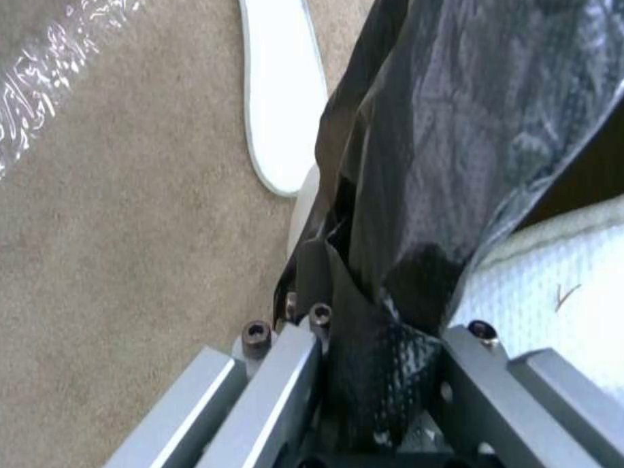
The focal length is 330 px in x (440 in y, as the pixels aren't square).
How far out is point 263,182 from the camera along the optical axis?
43.2cm

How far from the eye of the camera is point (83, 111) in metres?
0.333

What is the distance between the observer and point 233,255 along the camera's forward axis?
419mm

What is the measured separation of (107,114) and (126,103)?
0.068 feet

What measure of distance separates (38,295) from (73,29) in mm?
199

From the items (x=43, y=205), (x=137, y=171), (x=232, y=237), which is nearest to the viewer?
(x=43, y=205)

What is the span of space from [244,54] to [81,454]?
38.2 centimetres

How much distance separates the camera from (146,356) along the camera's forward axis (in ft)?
1.166

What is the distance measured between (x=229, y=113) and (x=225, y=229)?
0.112 metres

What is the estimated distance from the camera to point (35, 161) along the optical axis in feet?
1.016

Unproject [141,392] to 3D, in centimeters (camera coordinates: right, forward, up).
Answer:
(-18.2, 35.1, -12.7)

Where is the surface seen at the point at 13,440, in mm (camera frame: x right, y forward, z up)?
(-263, 291, -137)

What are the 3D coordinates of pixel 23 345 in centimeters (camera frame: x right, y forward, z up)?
(-26.1, 29.8, -7.5)

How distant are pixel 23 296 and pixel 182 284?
13.9 cm

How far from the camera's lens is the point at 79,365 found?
320 mm

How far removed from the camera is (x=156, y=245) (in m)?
0.367

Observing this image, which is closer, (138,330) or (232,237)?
(138,330)

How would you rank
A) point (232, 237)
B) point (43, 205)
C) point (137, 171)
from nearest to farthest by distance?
point (43, 205) → point (137, 171) → point (232, 237)

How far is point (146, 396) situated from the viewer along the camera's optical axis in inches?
13.94

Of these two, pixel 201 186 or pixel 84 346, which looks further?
pixel 201 186

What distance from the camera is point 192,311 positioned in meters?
0.386

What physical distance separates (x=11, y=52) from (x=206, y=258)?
0.755 feet

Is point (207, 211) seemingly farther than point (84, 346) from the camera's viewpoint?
Yes
